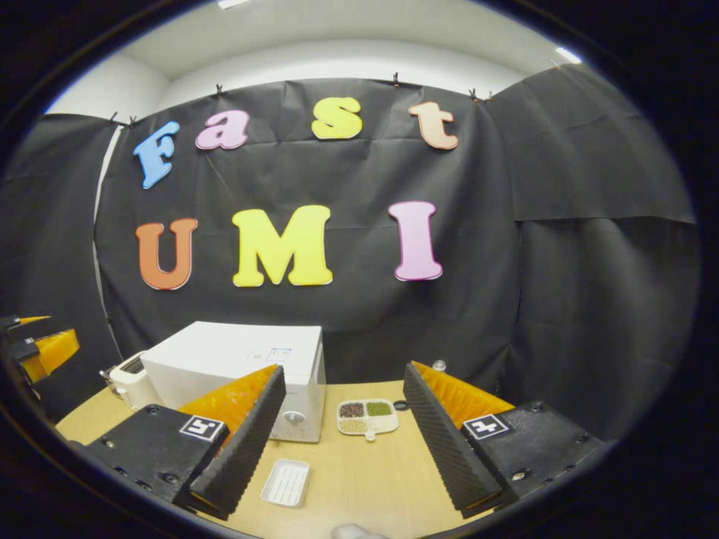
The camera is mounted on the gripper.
[request] Estimate the true distance between the spot at pixel (319,379) and the microwave near (243,358).
[reply] 7.6 inches
[request] If I'm looking through this camera, how far away is the spot at pixel (246,402)?
[reply] 3.4 inches
[request] Can you measure the spot at pixel (132,285) to the spot at pixel (174,126)?
[reply] 34.3 inches
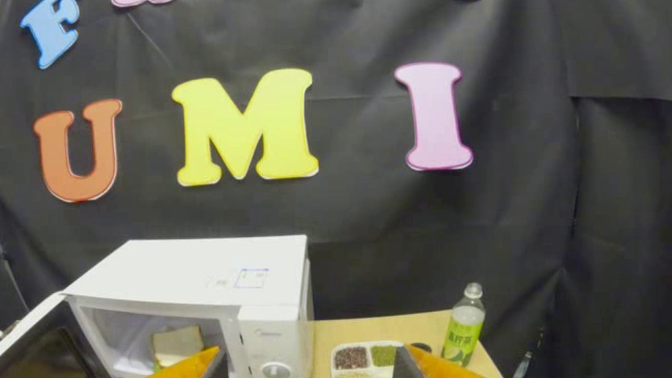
[request] Estimate the true distance between the green bottle near (462,327) and the sandwich near (175,343).
[reply] 21.9 inches
[request] If I'm looking through this camera, how far away is the oven near (212,280)?
[reply] 19.2 inches
[request] Can you measure the sectioned dish near (367,368) to the spot at pixel (468,326)?
[reply] 8.8 inches
